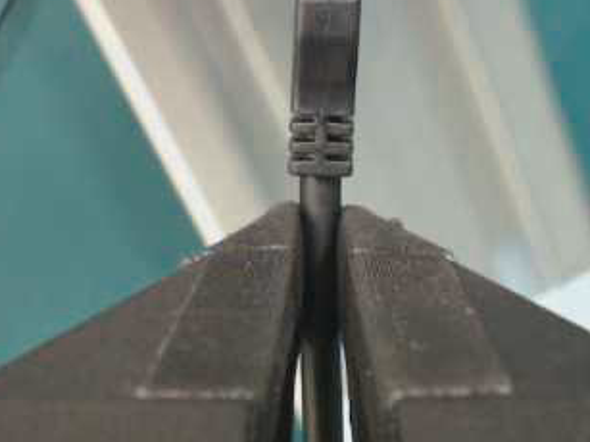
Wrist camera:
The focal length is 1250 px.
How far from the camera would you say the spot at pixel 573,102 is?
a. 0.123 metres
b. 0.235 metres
b
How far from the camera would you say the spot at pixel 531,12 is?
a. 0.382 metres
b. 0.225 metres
b
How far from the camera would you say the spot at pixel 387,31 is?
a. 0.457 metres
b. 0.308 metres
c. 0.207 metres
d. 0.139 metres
c
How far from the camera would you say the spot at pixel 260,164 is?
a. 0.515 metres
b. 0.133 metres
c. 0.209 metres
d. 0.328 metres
c
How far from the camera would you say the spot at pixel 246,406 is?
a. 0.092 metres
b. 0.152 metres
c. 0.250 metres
a
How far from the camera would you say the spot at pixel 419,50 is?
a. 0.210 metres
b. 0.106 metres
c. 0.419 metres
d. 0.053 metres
a
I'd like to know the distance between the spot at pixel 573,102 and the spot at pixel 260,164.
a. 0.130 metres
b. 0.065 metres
b
